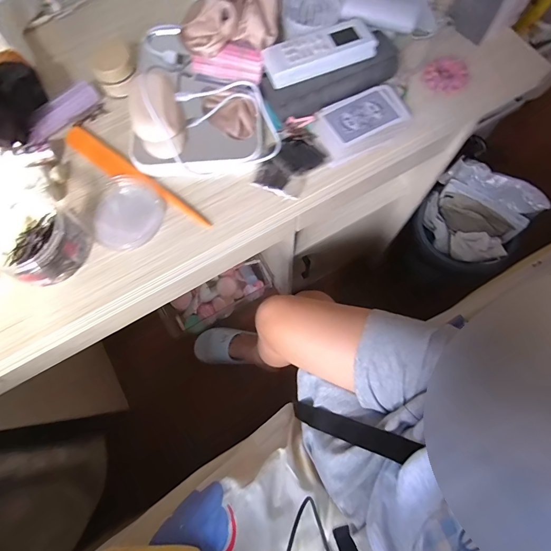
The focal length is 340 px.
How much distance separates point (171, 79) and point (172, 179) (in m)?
0.120

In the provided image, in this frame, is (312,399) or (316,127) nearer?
(316,127)

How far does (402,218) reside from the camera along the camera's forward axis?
0.839 meters

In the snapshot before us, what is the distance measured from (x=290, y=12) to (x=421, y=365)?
1.550 ft

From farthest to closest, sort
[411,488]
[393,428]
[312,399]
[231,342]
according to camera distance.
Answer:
[231,342] > [312,399] > [393,428] > [411,488]

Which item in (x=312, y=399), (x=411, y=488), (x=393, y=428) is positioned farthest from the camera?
(x=312, y=399)

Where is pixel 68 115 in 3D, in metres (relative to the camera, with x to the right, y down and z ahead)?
(-0.250, -0.193, 0.416)

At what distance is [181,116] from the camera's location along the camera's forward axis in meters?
0.403

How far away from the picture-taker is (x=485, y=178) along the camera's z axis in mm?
822

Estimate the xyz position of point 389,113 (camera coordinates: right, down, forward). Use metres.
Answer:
(0.131, -0.186, 0.395)

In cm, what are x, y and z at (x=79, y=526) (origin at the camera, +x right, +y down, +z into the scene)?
(-43.3, 55.4, 75.9)

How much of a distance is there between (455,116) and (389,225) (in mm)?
364

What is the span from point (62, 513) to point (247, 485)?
0.496 metres

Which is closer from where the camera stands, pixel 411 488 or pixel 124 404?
pixel 411 488

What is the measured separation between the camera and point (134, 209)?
15.07 inches

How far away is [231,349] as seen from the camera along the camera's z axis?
0.965 m

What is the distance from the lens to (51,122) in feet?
1.337

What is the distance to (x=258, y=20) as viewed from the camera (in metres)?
0.366

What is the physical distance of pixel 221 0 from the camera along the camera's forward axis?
1.094 ft

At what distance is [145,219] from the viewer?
14.94 inches

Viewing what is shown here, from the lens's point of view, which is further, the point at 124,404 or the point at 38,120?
the point at 124,404

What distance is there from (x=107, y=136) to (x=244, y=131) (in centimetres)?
18.2

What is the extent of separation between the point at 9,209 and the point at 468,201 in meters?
0.910
